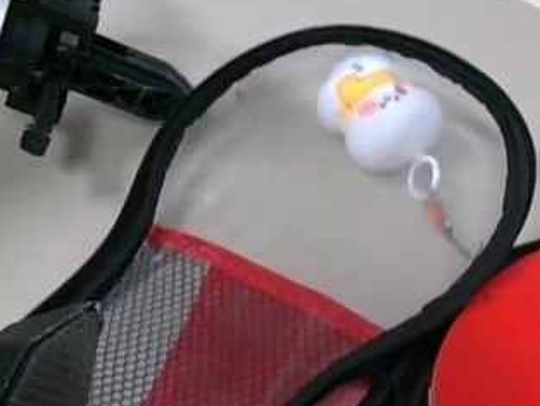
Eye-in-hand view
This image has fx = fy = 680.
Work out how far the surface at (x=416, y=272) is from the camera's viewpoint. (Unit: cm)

Approx. 32.1cm.

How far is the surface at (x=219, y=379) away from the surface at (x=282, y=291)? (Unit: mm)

Approx. 49mm.

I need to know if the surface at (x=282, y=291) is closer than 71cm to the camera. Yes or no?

Yes.

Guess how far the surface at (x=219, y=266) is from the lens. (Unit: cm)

Approx. 30.9cm.

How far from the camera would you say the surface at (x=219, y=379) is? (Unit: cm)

Approx. 27.0cm.

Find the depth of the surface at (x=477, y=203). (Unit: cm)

Approx. 35.5cm.

